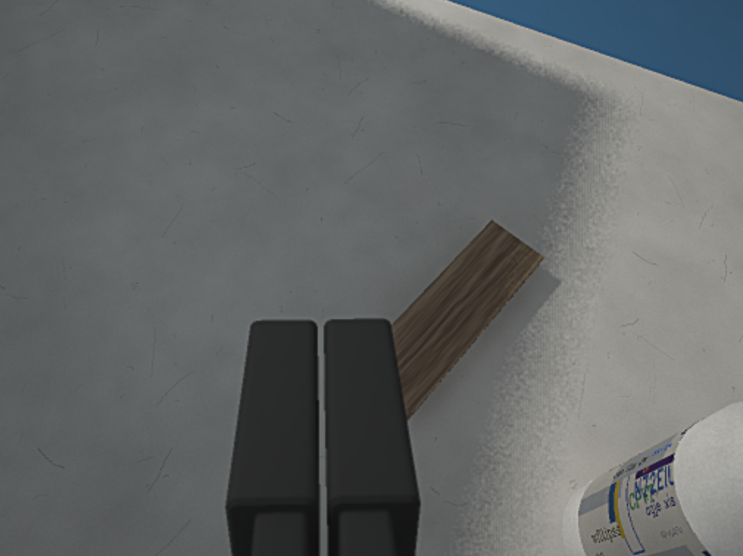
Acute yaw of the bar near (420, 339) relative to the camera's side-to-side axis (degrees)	50
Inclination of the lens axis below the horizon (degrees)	59
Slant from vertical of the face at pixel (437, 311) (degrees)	90
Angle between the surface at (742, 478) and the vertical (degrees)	23
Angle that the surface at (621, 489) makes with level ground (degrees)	90
